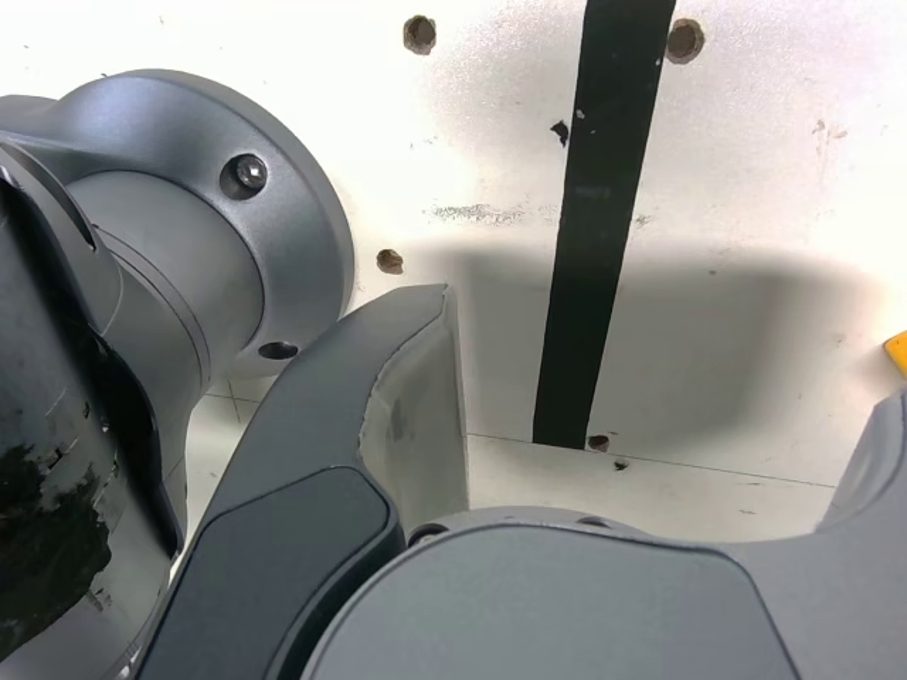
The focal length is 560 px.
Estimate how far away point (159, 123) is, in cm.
14.8
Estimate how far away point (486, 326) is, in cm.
18.8
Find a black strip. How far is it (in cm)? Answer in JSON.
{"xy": [625, 31], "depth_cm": 13.1}
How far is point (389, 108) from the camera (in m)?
0.151
